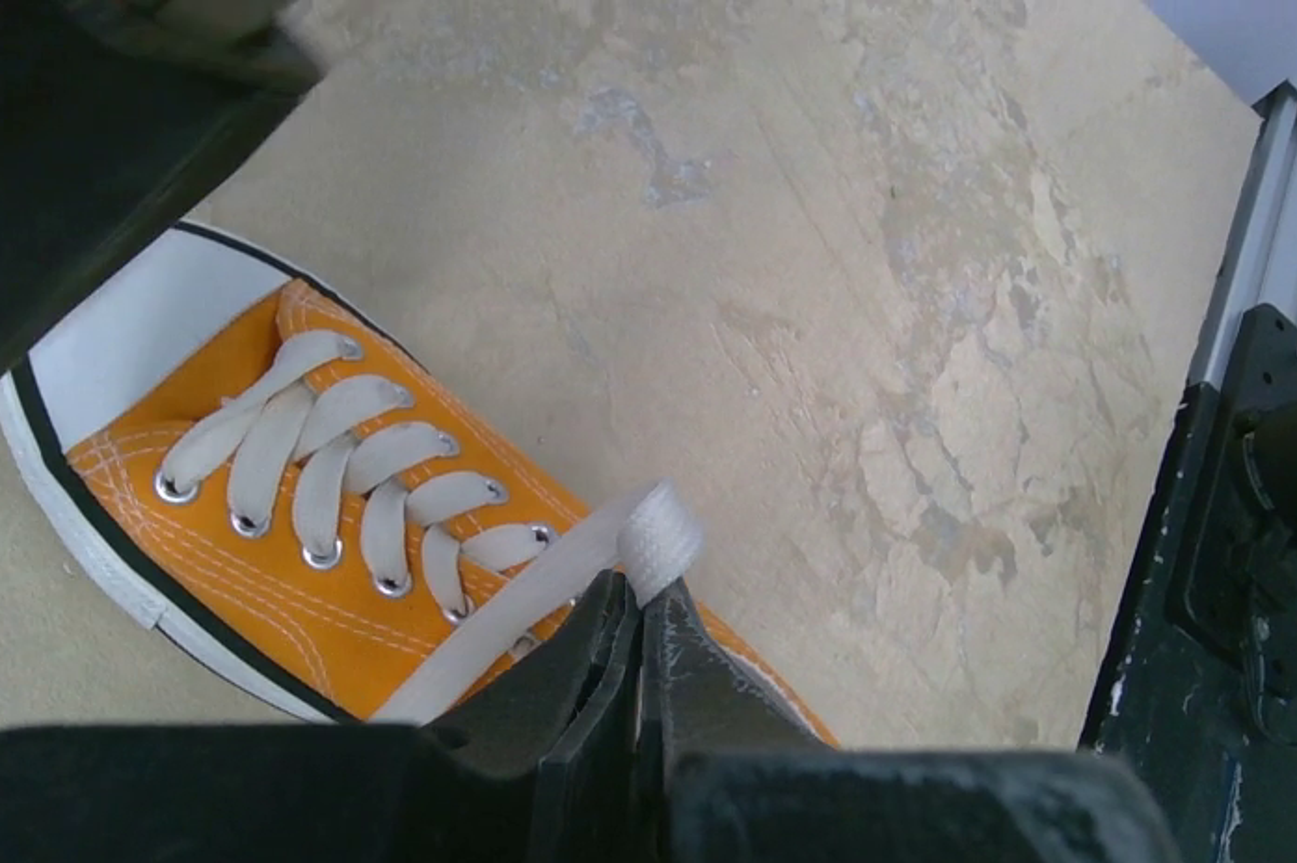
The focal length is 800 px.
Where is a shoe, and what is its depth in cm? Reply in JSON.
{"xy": [287, 501], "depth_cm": 17.7}
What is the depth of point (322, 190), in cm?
24.8
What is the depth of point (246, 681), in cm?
18.6
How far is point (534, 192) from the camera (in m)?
0.277
